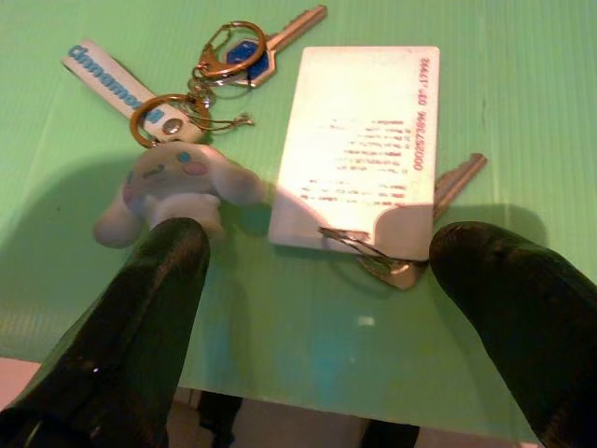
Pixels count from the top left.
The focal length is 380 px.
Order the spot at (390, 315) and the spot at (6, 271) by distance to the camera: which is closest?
The spot at (390, 315)
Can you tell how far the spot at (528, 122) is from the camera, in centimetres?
Approximately 12.3 cm
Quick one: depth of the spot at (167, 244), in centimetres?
Approximately 8.2 cm
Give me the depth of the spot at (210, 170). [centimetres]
Approximately 11.5 cm
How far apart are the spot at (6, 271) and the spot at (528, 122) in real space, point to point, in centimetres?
Approximately 19.5 cm
